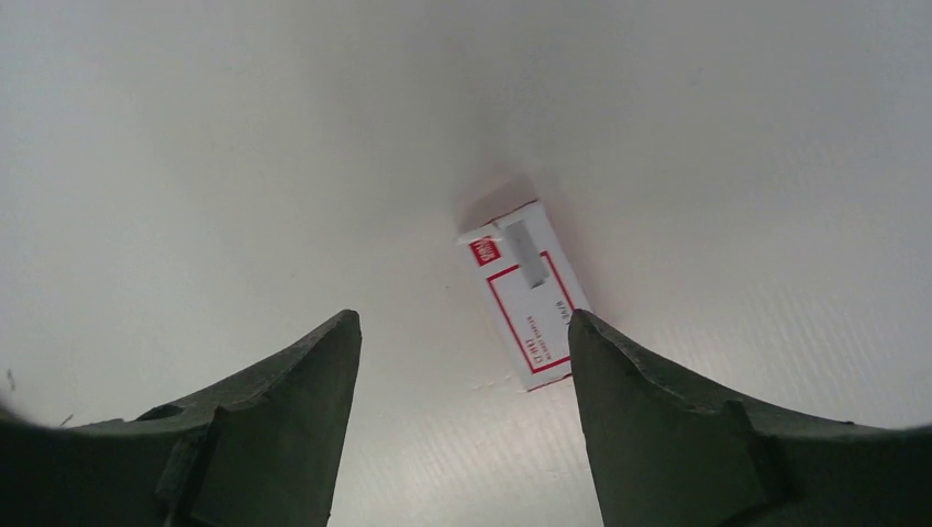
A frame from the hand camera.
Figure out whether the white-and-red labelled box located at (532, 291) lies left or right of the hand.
right
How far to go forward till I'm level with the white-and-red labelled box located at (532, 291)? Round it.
about 3 centimetres
